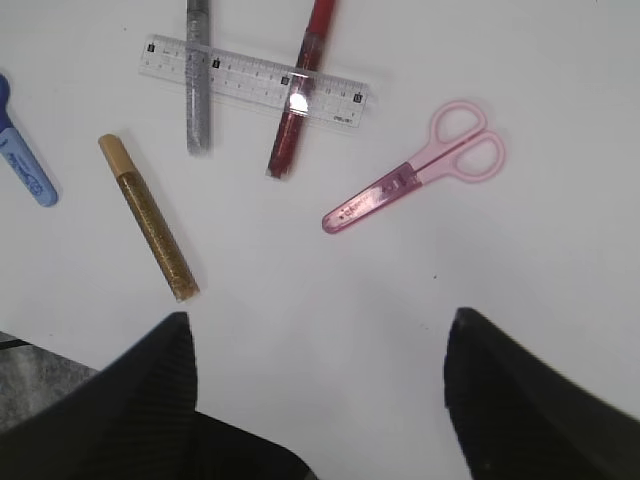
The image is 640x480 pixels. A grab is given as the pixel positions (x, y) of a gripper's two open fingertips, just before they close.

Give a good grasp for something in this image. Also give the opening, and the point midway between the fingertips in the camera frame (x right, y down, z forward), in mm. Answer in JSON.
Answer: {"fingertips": [[130, 227], [171, 202]], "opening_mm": 37, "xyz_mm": [-122, -5, 350]}

